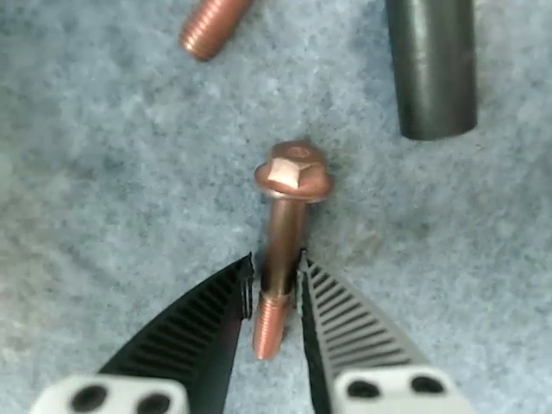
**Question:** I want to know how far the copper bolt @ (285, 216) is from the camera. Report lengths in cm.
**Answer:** 10.5cm

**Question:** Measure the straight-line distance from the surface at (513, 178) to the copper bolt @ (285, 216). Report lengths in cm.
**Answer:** 6.8cm

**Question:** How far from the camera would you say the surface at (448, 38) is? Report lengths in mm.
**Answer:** 83mm

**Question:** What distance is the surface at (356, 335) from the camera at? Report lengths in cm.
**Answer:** 9.1cm

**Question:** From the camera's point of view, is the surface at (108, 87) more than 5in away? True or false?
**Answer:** False

